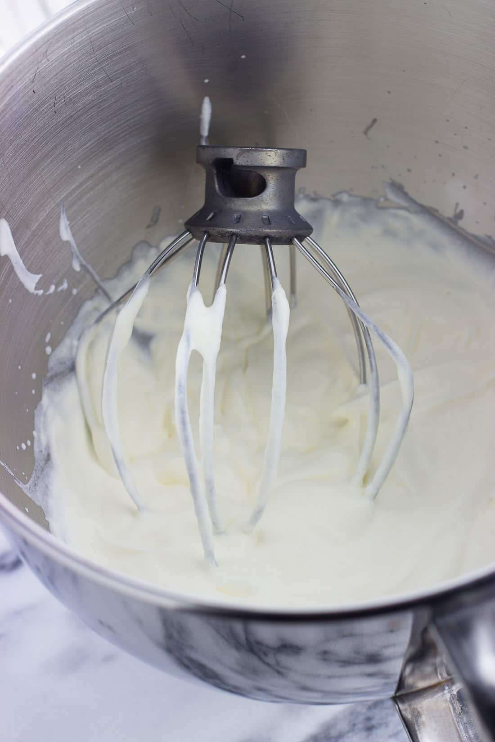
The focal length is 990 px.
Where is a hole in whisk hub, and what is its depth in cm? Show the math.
Position in the image: (237, 180)
Opposite edges: (215, 170), (263, 191)
Apparent size = √((263 - 215)² + (191 - 170)²) = 52 px
True size ≈ 1.7 cm
Depth = focal length · true size / apparent size = 990 · 1.7 / 52 = 32.4 cm
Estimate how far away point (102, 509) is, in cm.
31.7
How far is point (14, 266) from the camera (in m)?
0.303
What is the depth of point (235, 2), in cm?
31.5
